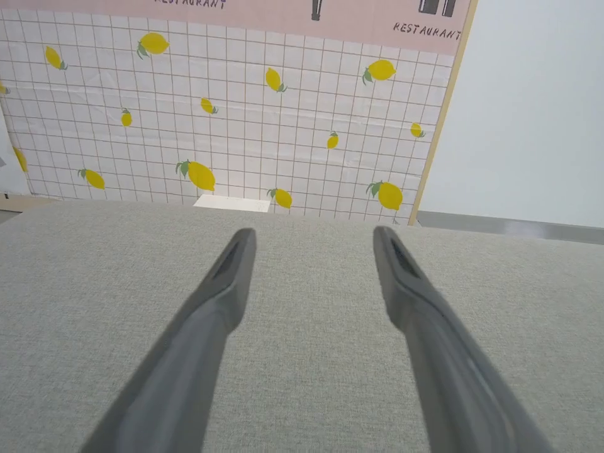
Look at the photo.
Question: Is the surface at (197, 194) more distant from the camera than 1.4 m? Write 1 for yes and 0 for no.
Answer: 0

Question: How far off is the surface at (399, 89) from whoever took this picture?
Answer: 0.831 m

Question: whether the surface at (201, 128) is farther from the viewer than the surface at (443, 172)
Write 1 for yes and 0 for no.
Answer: 0

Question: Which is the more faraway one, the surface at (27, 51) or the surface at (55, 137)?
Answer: the surface at (55, 137)

